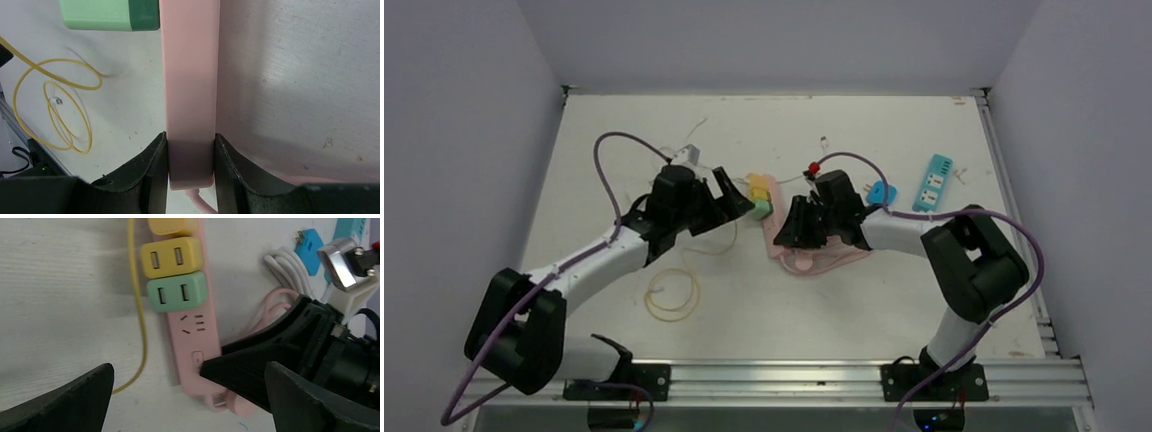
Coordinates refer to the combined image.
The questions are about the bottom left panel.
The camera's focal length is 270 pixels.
- Ignoring left-right and up-down, how far ahead of the fingers along the gripper's pointing direction is the small blue plug at (308, 249)? In inches, please. Tell me briefly.
- About 10.9 inches.
- Ignoring left-right and up-down, how far ahead of the fingers along the gripper's pointing direction is the mint-green blocky two-port adapter at (176, 291)? In inches, please. Tell me briefly.
- About 2.7 inches.
- Ignoring left-right and up-down, how far ahead of the fingers along the gripper's pointing direction is the mustard-yellow two-port adapter at (171, 257)? In inches, please. Tell me briefly.
- About 3.2 inches.
- Could you tell me how far to the left or right the mint-green blocky two-port adapter at (176, 291) is from the fingers? In inches, please. Tell me briefly.
- Approximately 0.5 inches left.
